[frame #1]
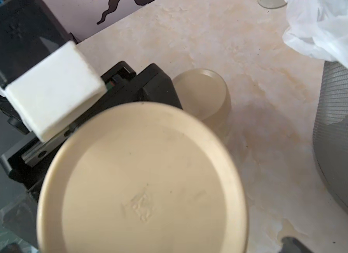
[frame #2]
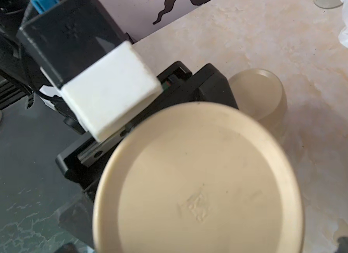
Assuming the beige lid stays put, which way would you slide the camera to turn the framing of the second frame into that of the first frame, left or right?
right

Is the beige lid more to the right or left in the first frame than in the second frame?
left

